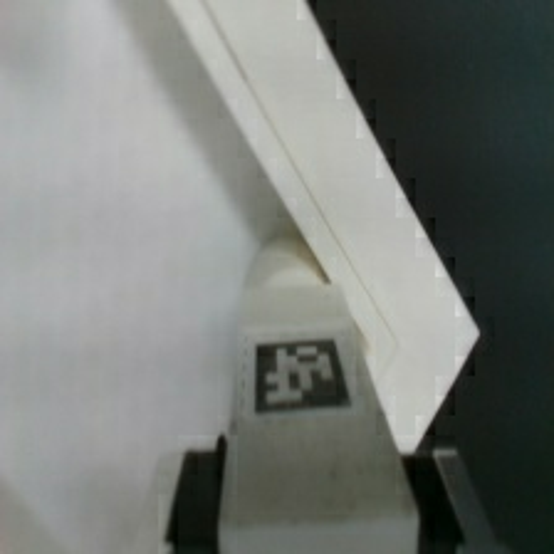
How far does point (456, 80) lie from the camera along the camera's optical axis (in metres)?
0.146

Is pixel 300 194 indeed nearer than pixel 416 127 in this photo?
Yes

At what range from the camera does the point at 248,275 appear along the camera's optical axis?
0.146m

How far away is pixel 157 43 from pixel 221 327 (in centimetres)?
6.2

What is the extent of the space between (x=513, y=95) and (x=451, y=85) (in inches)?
0.97

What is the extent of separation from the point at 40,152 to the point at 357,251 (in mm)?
112

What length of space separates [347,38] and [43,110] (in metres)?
0.108

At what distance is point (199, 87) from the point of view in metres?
0.139

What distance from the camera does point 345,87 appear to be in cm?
11.5

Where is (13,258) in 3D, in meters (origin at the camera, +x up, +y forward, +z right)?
(0.003, 0.144, -0.098)

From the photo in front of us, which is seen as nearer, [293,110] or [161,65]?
[293,110]

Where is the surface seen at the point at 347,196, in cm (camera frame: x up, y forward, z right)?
(1.3, 12.0, 2.1)

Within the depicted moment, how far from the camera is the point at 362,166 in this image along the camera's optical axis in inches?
4.69

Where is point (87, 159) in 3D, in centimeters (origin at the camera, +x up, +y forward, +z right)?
(2.3, 14.0, -6.9)

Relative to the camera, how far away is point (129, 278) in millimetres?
148

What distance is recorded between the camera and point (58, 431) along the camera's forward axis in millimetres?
155

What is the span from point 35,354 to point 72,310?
1.8cm

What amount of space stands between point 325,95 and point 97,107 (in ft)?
0.265

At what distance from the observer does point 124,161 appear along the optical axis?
0.463 ft

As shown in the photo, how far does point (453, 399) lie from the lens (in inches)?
6.51

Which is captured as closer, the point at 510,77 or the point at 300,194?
the point at 300,194
